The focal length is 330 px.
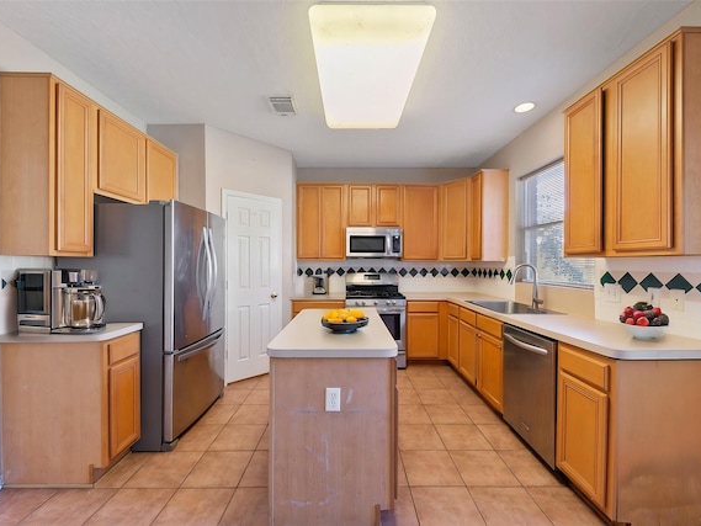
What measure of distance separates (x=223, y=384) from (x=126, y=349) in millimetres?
1290

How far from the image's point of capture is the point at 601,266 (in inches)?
93.3

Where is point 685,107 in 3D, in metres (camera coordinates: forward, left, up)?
(1.58, -1.62, 0.75)

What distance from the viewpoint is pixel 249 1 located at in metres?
1.76

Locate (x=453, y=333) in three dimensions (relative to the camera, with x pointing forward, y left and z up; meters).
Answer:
(3.90, -1.22, -0.83)

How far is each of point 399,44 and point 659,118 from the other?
1384 millimetres

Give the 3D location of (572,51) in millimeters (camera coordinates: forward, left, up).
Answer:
(2078, -1404, 1340)

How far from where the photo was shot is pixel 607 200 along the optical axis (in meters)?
2.00

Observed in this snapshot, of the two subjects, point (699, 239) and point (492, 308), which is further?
point (492, 308)

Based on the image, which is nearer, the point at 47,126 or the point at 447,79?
the point at 47,126

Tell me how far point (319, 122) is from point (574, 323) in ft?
8.98

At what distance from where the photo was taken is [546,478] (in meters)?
2.01

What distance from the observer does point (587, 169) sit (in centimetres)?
214

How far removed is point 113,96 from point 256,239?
5.78 feet

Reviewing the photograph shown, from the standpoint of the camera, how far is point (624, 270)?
2.19m

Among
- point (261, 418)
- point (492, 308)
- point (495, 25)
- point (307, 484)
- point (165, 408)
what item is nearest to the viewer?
point (307, 484)

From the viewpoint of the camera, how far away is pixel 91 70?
243cm

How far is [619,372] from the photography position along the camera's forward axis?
1.55m

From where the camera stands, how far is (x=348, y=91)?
2.13 m

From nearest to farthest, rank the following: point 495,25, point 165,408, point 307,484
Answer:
point 307,484, point 495,25, point 165,408

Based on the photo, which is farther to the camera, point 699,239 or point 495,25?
point 495,25

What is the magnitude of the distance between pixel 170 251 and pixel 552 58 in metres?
2.90

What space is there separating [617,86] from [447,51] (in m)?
1.01
